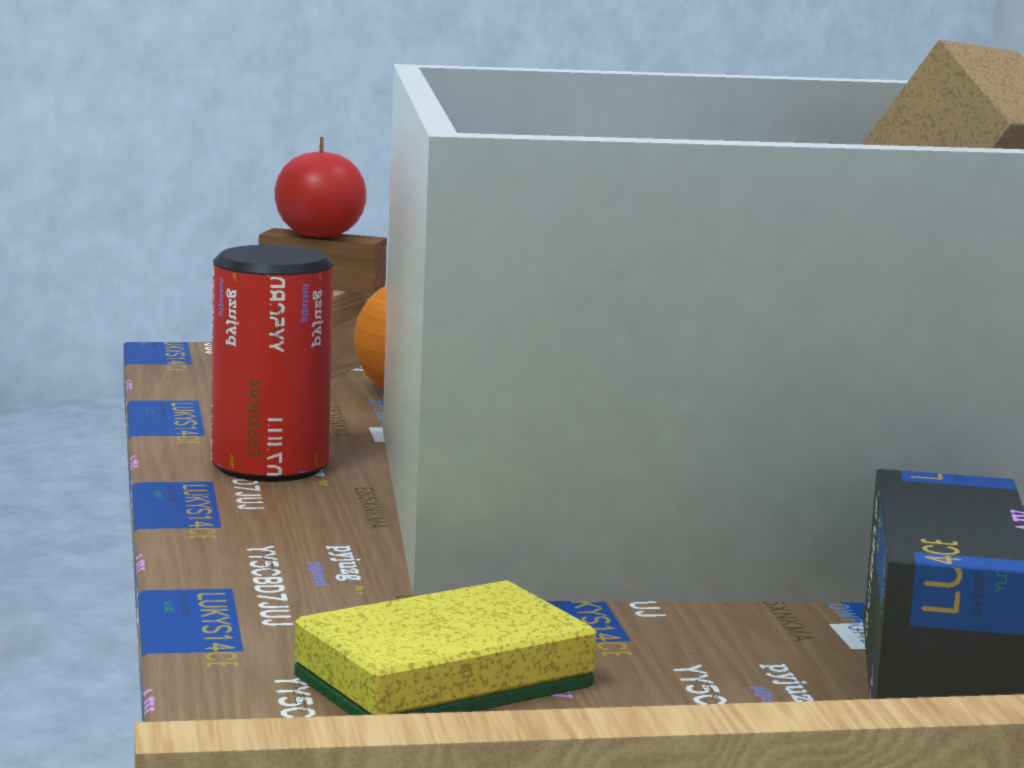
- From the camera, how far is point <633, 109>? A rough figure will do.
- about 1.28 m
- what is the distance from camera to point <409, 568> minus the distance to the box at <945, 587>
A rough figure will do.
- about 0.19 m
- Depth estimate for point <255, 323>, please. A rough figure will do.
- about 1.19 m
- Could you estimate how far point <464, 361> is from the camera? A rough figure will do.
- about 1.01 m
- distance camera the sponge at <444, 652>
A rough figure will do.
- about 0.90 m
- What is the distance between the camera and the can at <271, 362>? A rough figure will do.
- about 1.20 m
